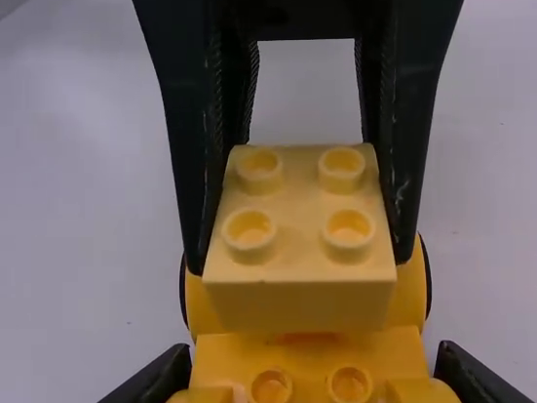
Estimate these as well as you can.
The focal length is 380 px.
**up or down in the cam view to aim at the pale-yellow block at (299, 261)**
up

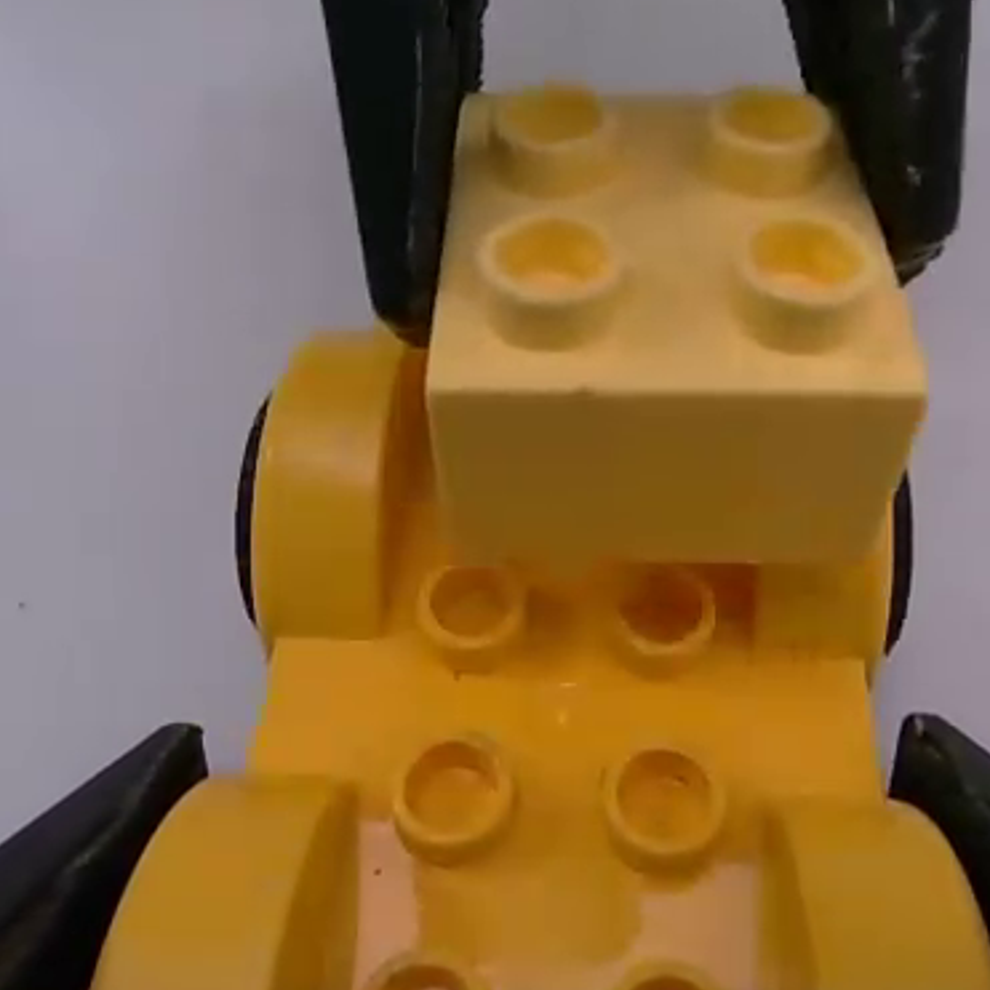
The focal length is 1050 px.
**up or down in the cam view to aim at the pale-yellow block at (679, 364)**
up

